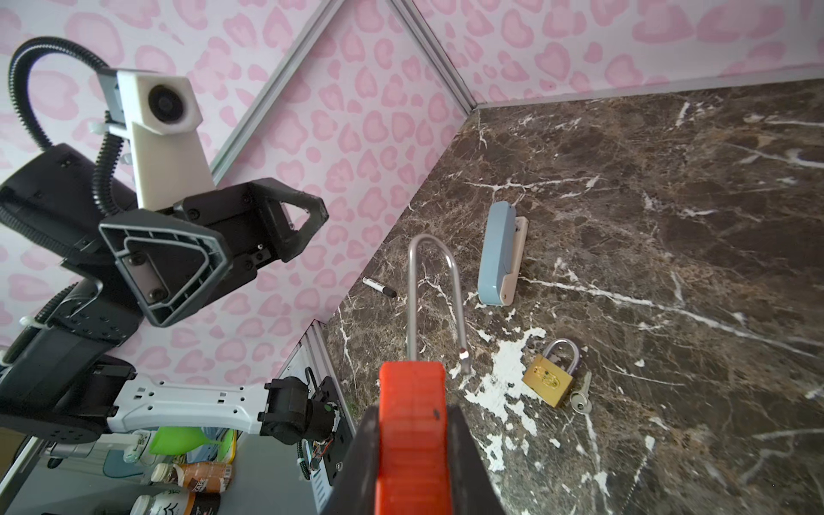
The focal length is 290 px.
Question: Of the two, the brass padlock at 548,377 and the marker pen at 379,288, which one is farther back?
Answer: the marker pen

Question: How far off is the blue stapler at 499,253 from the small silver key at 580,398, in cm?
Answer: 19.2 centimetres

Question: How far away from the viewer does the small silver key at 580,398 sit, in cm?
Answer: 32.0 centimetres

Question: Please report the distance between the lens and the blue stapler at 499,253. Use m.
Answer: 0.422 metres

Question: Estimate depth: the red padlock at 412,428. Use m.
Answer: 0.081 metres

